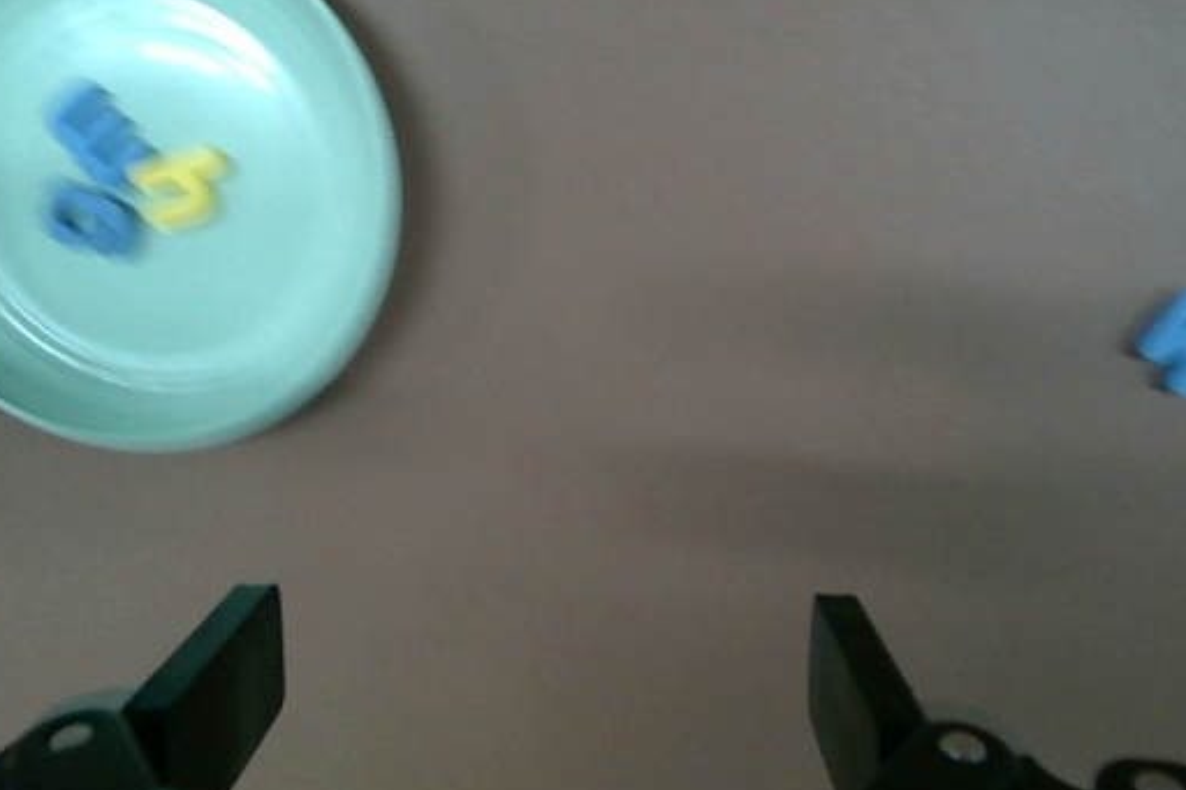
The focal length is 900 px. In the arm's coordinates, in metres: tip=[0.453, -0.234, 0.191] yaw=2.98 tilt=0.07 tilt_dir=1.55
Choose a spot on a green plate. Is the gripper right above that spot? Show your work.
Green plate: pixel (184, 344)
Where the gripper would land: (574, 376)
Gap right in the image ≈ -0.152 m
Gap up in the image ≈ 0.018 m
Image right, in the arm's axes = (cos(yaw), sin(yaw)) = (cos(2.98), sin(2.98)) = (-0.987, 0.161)
Image up, in the arm's axes = (-sin(yaw), cos(yaw)) = (-0.161, -0.987)
Move = gap right × image right + gap up × image up = -0.152 × (-0.987, 0.161) + 0.018 × (-0.161, -0.987) = (0.147, -0.042) m
Target = tip + move = (0.453, -0.234) + (0.147, -0.042) = (0.600, -0.276) m
Length of the move = √(0.147² + (-0.042)²) = 0.153 m
Lined up (within 0.02 m)? 0.153 ≥ 0.02, so no
